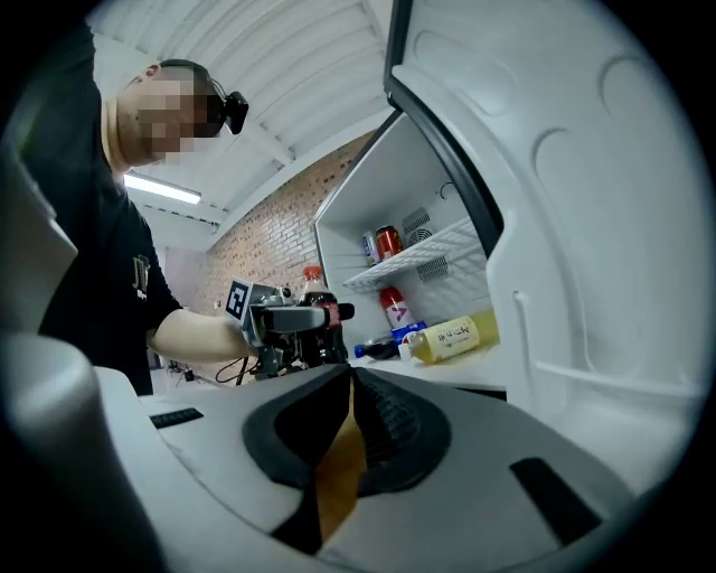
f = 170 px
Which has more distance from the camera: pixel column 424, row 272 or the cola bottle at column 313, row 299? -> pixel column 424, row 272
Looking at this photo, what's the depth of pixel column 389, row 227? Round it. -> about 18 inches
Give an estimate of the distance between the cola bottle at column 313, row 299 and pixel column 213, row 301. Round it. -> about 125 inches
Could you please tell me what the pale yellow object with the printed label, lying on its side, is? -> A bottle of yellow liquid
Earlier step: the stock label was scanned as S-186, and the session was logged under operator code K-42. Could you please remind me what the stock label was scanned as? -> S-186
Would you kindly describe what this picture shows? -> A person in a dark shirt and head-mounted gear uses a gripper to hold a dark drink bottle beside an open fridge containing cans and bottles, seen through a fisheye camera.
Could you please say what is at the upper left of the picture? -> A person
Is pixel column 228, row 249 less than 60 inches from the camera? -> no
